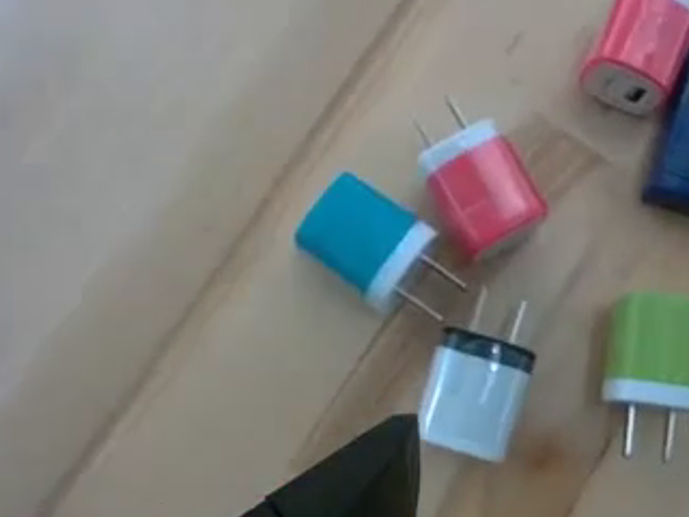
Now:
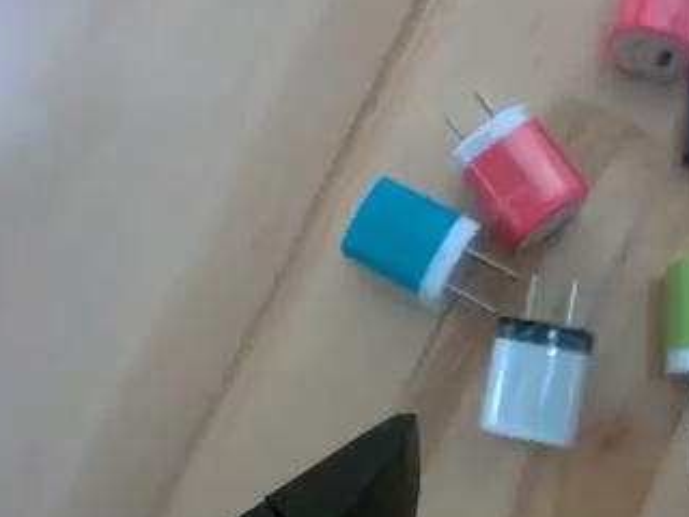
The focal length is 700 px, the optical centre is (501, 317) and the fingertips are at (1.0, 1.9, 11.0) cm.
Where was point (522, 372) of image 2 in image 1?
[461, 384]
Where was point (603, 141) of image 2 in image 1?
[567, 166]
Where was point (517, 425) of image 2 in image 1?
[451, 436]
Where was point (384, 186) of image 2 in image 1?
[346, 181]
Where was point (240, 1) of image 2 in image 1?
out of view
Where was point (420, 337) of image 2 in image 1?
[362, 338]
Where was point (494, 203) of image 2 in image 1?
[453, 213]
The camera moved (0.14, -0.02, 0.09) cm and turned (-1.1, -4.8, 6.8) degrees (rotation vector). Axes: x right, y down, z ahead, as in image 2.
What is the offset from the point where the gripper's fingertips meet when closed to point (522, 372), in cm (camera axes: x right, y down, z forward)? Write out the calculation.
Same point in image 1: (461, 384)
Lens distortion: small
With the camera's turn undone = (461, 384) rotated by (1.1, 4.8, -6.8) degrees = (527, 371)
Disparity in x = 527 - 522 = 5 px, too small to triangulate
Estimated depth ≈ 19.9 cm
Right of the camera = (x - centre x) · depth / focal length = (522 - 501) · 19.9 / 700 = 0.6 cm
Down from the camera = (y - centre y) · depth / focal length = (372 - 317) · 19.9 / 700 = 1.6 cm
From the fingertips = (right, down, depth) - fingertips = (0.6, 1.6, 19.9) - (1.0, 1.9, 11.0) = (-0.4, -0.3, 8.9) cm
Is that point where the fingertips would close? no
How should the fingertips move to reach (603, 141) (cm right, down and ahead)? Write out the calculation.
Same point in image 1: (567, 166)
Lens distortion: small
With the camera's turn undone = (567, 166) rotated by (1.1, 4.8, -6.8) degrees = (608, 140)
Disparity in x = 608 - 603 = 5 px, too small to triangulate
Estimated depth ≈ 23.6 cm
Right of the camera = (x - centre x) · depth / focal length = (603 - 501) · 23.6 / 700 = 3.4 cm
Down from the camera = (y - centre y) · depth / focal length = (141 - 317) · 23.6 / 700 = -5.9 cm
From the fingertips = (right, down, depth) - fingertips = (3.4, -5.9, 23.6) - (1.0, 1.9, 11.0) = (2.4, -7.8, 12.6) cm
Is that point where the fingertips would close? no
